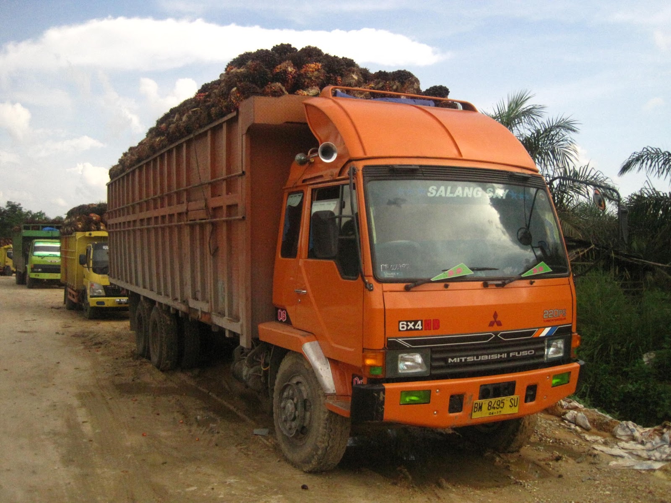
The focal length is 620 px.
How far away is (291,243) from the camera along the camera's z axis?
5.20 metres

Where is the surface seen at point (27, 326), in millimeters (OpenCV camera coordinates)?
(-7026, 1705, 14070)

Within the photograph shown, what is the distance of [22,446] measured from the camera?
225 inches

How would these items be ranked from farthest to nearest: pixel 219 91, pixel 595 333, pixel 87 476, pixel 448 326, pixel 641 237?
pixel 641 237 → pixel 595 333 → pixel 219 91 → pixel 87 476 → pixel 448 326

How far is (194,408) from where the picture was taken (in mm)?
7137

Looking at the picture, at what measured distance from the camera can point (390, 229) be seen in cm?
430

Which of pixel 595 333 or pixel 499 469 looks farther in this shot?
pixel 595 333

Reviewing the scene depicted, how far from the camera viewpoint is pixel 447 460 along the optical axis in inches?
211

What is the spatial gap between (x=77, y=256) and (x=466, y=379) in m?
14.7

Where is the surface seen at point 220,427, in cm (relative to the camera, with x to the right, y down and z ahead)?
(-118, 181, 634)

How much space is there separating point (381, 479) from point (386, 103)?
3033 millimetres

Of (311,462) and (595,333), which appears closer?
(311,462)

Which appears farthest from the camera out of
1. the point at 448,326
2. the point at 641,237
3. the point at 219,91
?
the point at 641,237

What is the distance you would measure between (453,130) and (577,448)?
314cm

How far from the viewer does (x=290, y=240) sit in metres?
5.21

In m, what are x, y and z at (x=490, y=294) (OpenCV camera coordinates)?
(1.08, 0.30, 4.31)

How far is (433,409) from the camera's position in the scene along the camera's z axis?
4145 millimetres

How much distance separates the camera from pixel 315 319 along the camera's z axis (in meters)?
4.71

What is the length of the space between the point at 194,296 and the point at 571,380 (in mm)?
4249

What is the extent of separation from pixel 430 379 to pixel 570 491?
60.3 inches

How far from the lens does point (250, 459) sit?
17.6ft

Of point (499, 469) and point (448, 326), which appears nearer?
point (448, 326)

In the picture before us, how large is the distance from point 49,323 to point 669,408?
519 inches
